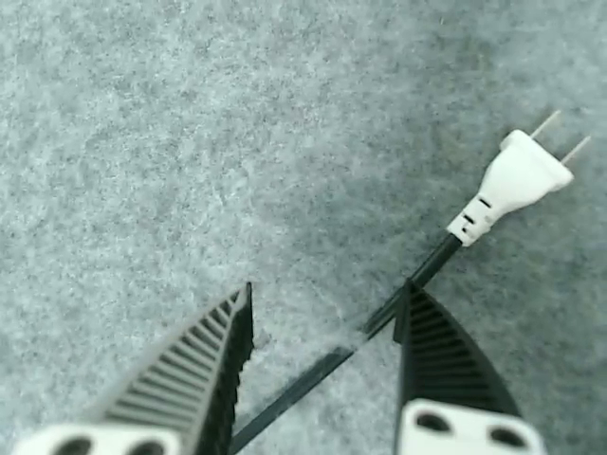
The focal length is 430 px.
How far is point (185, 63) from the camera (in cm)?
17.1
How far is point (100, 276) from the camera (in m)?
0.17
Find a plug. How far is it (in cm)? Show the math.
Location: (525, 172)
Edges: (499, 153), (531, 204)
Span in pixels = sqrt((531 - 499)^2 + (204 - 153)^2) = 60 px
Actual span ≈ 1.9 cm
Distance = focal length * actual span / span in pixels = 430 * 1.9 / 60 = 13.6 cm
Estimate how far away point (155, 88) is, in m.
0.17
